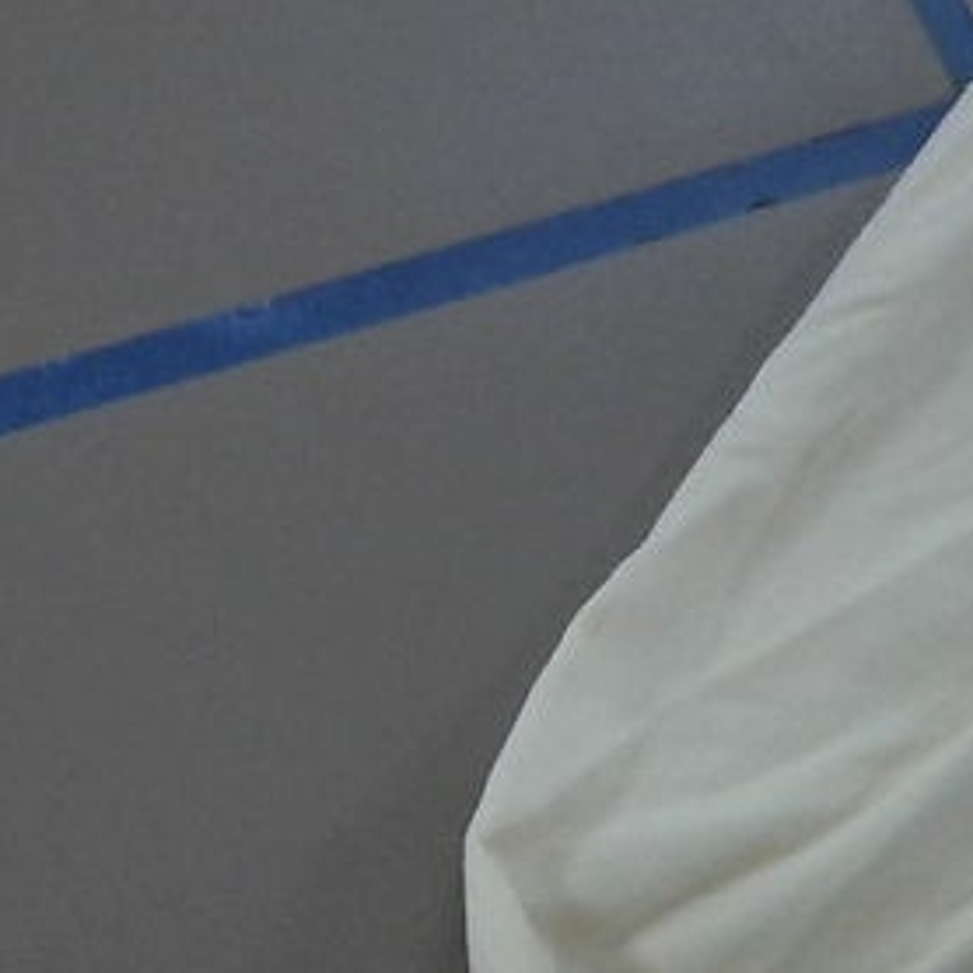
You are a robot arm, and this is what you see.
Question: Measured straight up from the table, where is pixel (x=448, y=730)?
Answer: about 0.0 cm

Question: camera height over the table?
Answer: about 23.3 cm

